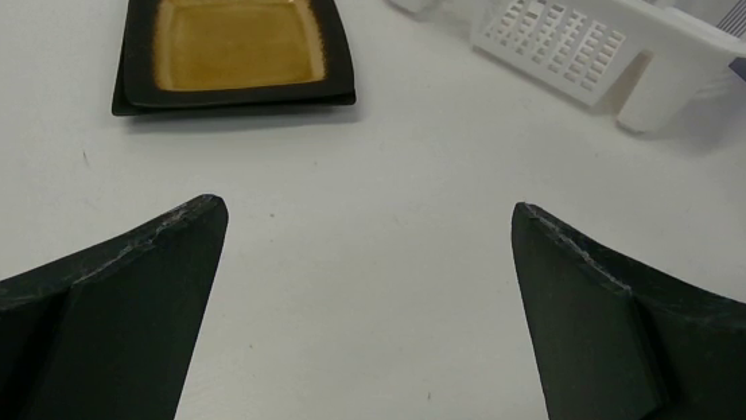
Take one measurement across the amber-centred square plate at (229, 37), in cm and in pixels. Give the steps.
True size: about 20.0 cm
Opposite edges: (124, 41), (344, 37)
Size in pixels = sqrt((344 - 124)^2 + (41 - 37)^2) = 220 px
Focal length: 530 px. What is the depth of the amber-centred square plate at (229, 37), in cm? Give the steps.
Depth = focal length * true size / size in pixels = 530 * 20.0 / 220 = 48.2 cm
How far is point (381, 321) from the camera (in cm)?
38.0
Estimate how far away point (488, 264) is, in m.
0.424
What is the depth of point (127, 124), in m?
0.454
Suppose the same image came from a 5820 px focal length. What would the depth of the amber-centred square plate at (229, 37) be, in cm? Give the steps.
Depth = focal length * true size / size in pixels = 5820 * 20.0 / 220 = 529.1 cm
